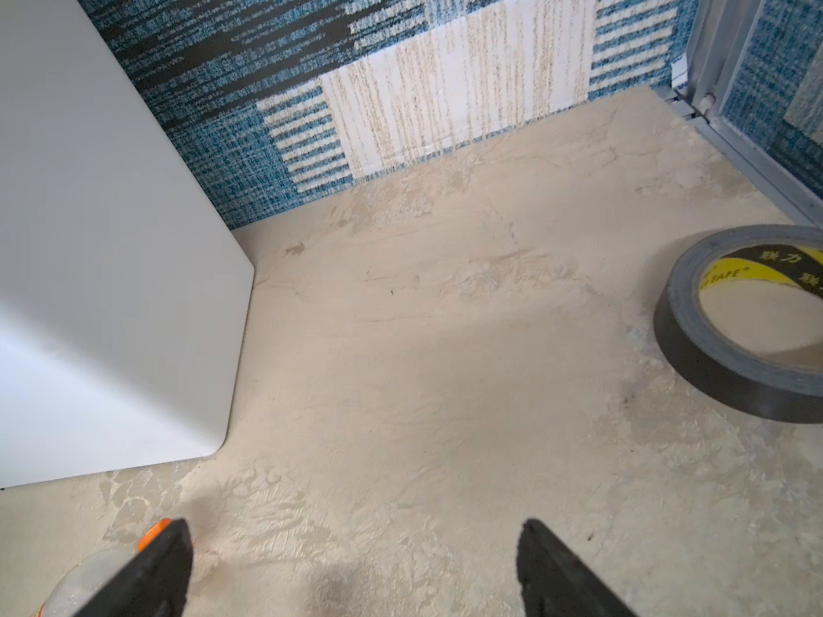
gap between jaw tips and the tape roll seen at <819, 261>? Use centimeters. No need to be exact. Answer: About 30 cm
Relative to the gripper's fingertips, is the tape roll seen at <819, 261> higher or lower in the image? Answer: Higher
